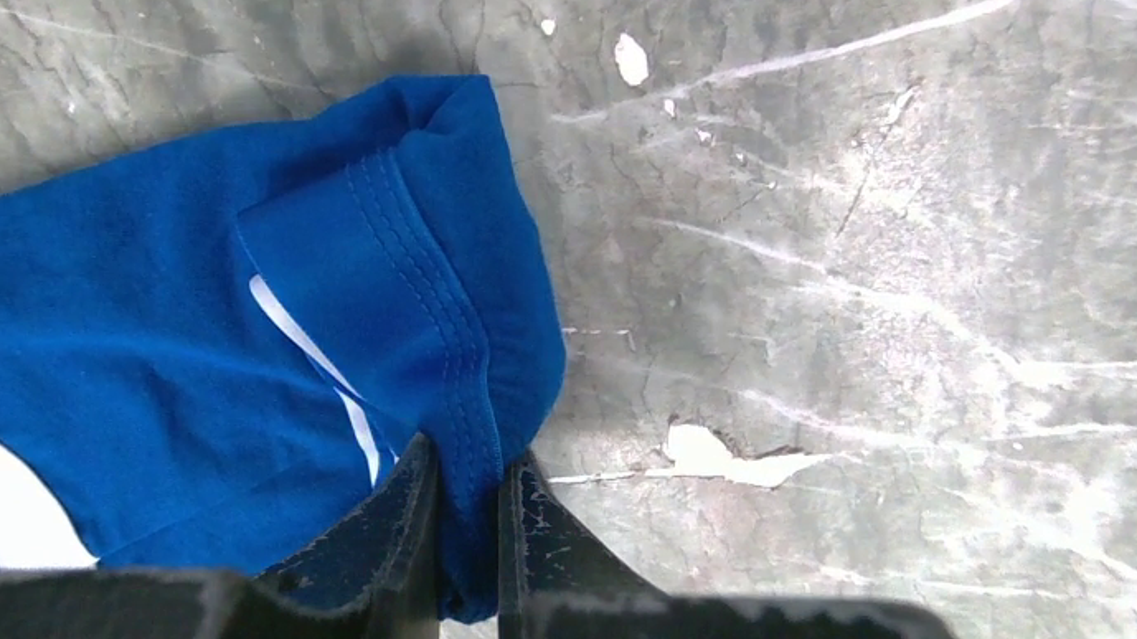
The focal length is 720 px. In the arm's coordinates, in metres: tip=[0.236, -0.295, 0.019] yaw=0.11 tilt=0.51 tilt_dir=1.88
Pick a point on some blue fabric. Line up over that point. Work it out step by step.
Blue fabric: pixel (51, 299)
Going straight down, the gripper lands at: (487, 431)
Error right in the picture ≈ -0.090 m
Error up in the picture ≈ 0.030 m
Picture right, in the arm's axes = (cos(yaw), sin(yaw)) = (cos(0.11), sin(0.11)) = (0.994, 0.110)
Picture up, in the arm's axes = (-sin(yaw), cos(yaw)) = (-0.110, 0.994)
Move = error right * picture right + error up * picture up = -0.090 * (0.994, 0.110) + 0.030 * (-0.110, 0.994) = (-0.093, 0.020) m
Goal = tip + move = (0.236, -0.295) + (-0.093, 0.020) = (0.143, -0.275) m
Distance to move = sqrt((-0.093)^2 + 0.020^2) = 0.095 m
Lined up before the move (within 0.02 m)? 0.095 >= 0.02, so no
